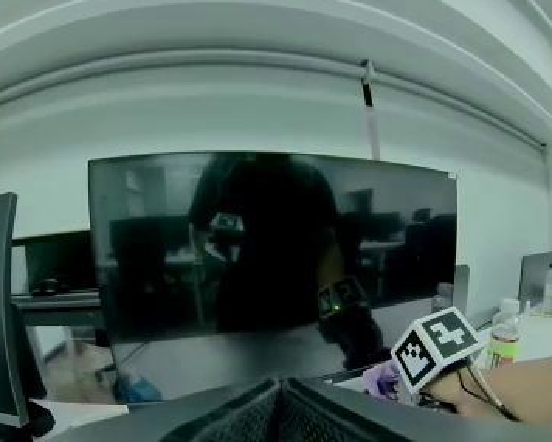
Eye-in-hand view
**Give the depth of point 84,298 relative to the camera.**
26.8 inches.

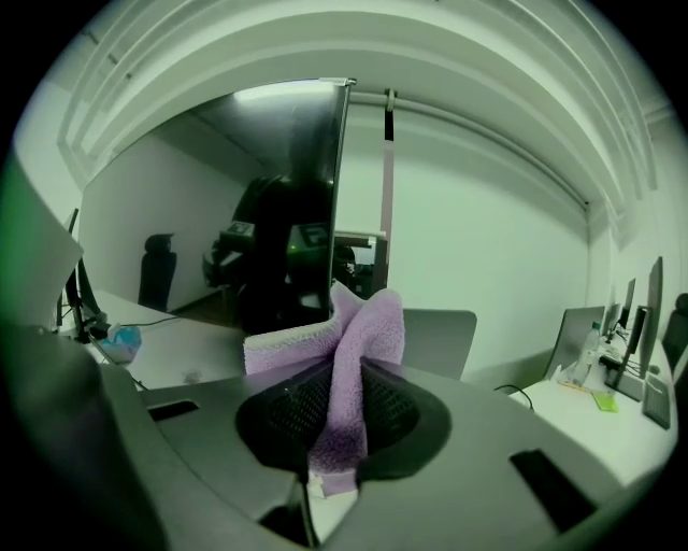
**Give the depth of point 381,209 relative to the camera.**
20.4 inches.

